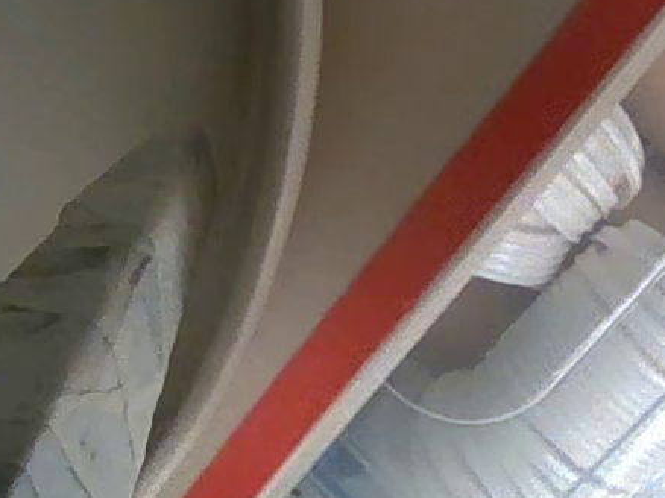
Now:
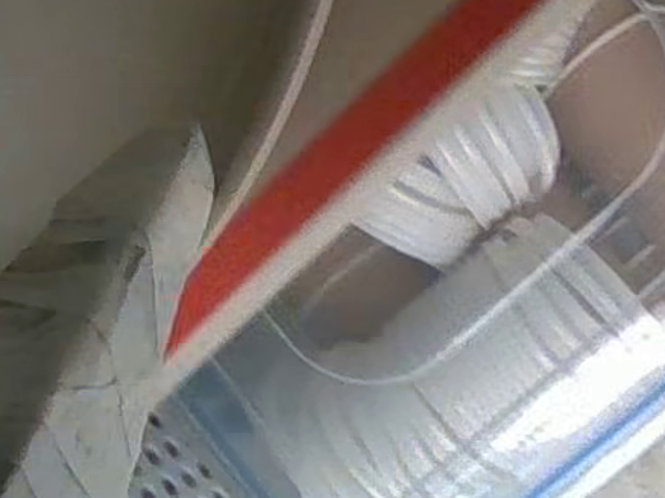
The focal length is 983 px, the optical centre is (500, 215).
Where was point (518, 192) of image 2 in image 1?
[605, 201]
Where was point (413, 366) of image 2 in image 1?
[519, 396]
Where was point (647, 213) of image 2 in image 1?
out of view
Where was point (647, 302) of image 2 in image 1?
out of view
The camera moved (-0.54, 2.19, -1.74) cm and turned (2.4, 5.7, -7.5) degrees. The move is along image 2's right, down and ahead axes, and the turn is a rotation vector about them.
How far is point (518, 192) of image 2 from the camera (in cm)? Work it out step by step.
In image 1: (605, 201)
Lens distortion: small
Corrected for the turn = (605, 201) rotated by (-2.4, -5.7, 7.5) degrees = (505, 249)
Parallax in y = 249 − 192 = 57 px
Pixels from centre = 249 − 215 = 34 px
Depth = (focal length × move down − pixels from centre × move ahead) / parallax = (983 × 2.19 − 34 × (-1.74)) / 57 = (2152.77 − (-59.16)) / 57 = 2211.93 / 57 = 38.8 cm
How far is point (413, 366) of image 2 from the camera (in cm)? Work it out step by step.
In image 1: (519, 396)
Lens distortion: small
Corrected for the turn = (519, 396) rotated by (-2.4, -5.7, 7.5) degrees = (394, 434)
Parallax in y = 434 − 366 = 68 px
Pixels from centre = 434 − 215 = 219 px
Depth = (focal length × move down − pixels from centre × move ahead) / parallax = (983 × 2.19 − 219 × (-1.74)) / 68 = (2152.77 − (-381.06)) / 68 = 2533.83 / 68 = 37.3 cm
